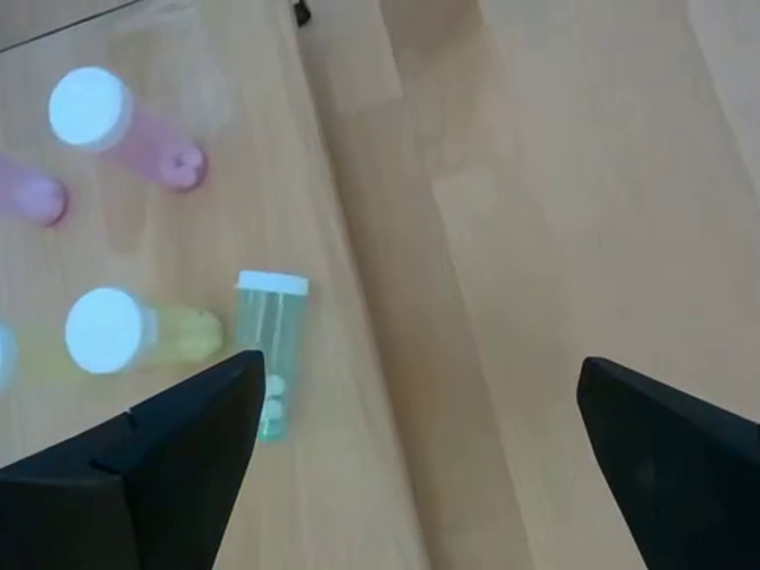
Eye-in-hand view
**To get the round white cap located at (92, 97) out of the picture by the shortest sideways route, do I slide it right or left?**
left

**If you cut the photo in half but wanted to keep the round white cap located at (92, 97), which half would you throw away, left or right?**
right

